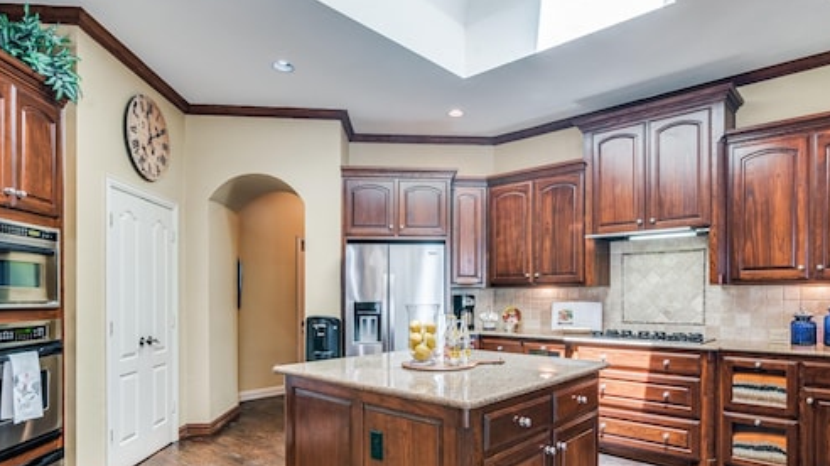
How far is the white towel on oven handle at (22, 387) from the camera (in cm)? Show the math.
Edges: (18, 352), (23, 422)
Physical span ≈ 37.0 cm
Span in the image = √((23 - 18)² + (422 - 352)²) = 70 px
Focal length ≈ 490 px
Depth = focal length × physical span / span in the image = 490 × 37.0 / 70 = 259.0 cm
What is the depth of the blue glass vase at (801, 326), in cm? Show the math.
Edges: (803, 311), (803, 346)
Physical span ≈ 25.3 cm
Span in the image = 346 - 311 = 35 px
Depth = focal length × physical span / span in the image = 490 × 25.3 / 35 = 354.2 cm
